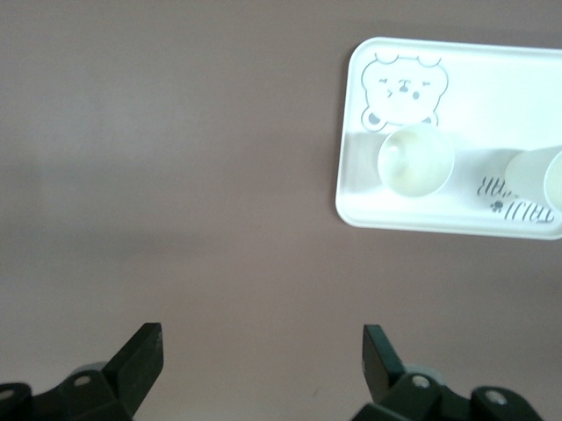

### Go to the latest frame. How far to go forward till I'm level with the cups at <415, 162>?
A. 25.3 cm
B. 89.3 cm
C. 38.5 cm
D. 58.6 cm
A

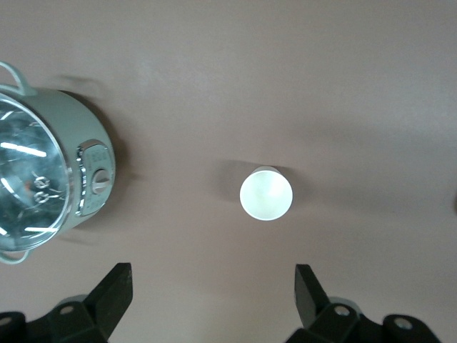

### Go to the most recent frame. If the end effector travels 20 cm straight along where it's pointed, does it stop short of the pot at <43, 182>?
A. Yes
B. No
A

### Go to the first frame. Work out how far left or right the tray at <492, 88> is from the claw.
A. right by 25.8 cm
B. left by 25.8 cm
A

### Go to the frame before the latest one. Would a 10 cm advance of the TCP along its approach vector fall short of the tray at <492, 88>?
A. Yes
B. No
A

